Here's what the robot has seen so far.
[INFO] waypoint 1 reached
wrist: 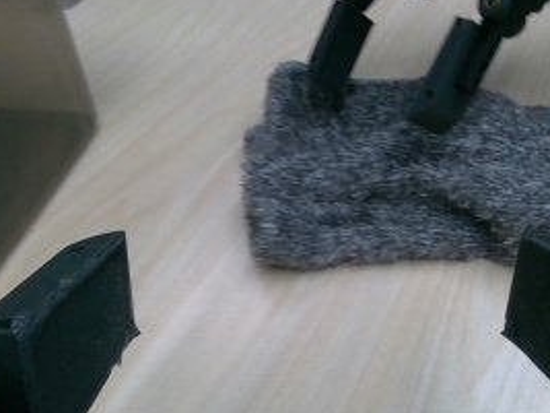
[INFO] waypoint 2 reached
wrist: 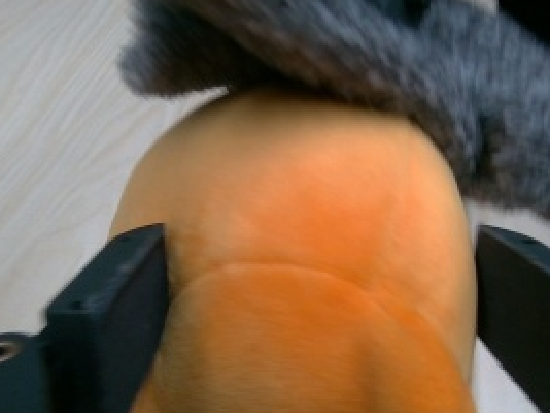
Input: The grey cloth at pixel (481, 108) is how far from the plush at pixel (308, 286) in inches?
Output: 3.0 in.
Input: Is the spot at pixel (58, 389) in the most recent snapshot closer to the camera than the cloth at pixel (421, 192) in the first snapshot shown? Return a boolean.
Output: True
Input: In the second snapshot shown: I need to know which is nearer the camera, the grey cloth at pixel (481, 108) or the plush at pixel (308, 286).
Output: The plush.
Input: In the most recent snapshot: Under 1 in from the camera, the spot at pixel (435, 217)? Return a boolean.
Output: False
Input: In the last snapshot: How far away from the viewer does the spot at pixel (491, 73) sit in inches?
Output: 4.8 in.
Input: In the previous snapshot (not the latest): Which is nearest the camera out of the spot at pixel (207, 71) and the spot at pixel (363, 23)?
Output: The spot at pixel (363, 23).
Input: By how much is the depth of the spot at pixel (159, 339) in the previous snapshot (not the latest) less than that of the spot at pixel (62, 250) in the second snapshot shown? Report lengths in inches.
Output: 1.5 in.
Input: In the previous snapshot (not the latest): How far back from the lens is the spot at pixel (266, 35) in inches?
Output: 14.2 in.
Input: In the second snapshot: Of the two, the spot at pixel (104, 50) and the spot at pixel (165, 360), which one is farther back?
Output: The spot at pixel (104, 50).
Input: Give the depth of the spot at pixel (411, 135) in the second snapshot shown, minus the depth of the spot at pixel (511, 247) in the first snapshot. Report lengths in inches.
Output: -3.0 in.
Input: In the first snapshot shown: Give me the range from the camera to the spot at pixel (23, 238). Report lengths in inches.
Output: 9.3 in.
